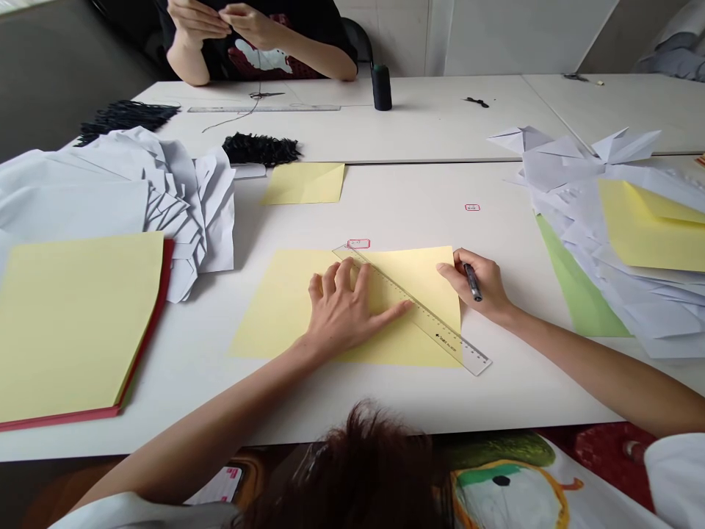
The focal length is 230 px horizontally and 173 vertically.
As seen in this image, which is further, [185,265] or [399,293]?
[185,265]

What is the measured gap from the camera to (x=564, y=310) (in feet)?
0.881

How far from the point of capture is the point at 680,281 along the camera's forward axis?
0.225m

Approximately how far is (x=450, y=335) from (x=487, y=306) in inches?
2.95

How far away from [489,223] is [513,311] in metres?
0.225

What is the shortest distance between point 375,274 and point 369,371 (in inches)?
6.72

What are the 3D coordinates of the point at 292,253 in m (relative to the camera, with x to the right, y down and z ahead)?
(-0.093, -0.024, 0.416)

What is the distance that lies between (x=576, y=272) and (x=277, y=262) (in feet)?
1.567

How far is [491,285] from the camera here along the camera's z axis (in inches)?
9.80

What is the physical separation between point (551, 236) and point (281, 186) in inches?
20.57

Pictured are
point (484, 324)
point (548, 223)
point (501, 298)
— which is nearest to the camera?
point (501, 298)

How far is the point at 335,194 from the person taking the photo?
0.475 meters

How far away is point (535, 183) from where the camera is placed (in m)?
0.398

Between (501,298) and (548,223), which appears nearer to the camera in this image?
(501,298)

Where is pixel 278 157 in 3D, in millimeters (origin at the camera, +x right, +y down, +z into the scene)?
(-147, -298, 539)

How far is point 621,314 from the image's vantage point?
238 mm

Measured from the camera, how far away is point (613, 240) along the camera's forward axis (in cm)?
28.1

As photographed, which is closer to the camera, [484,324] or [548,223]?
[484,324]

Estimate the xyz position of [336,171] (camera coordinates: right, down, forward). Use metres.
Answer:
(-0.030, -0.258, 0.508)

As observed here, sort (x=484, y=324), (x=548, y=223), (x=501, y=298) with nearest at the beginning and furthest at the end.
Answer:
(x=501, y=298) → (x=484, y=324) → (x=548, y=223)

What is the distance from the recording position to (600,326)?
248 millimetres

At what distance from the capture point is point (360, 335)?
0.939 feet

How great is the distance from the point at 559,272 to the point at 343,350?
0.351m
